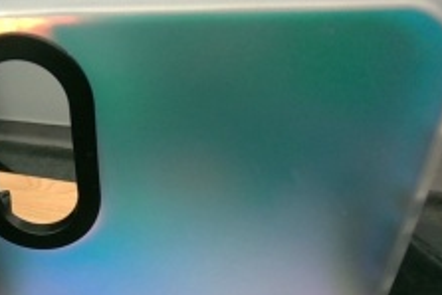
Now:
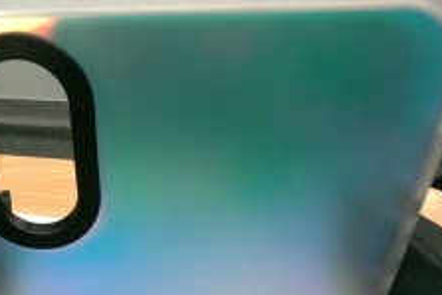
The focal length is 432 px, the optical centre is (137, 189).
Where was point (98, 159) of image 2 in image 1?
on the gripper
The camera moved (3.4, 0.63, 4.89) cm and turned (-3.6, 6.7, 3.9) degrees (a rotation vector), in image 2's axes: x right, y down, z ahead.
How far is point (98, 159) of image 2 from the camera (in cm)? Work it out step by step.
In image 1: it moves with the camera, so can't triangulate
Depth by eye ~ 5.9 cm
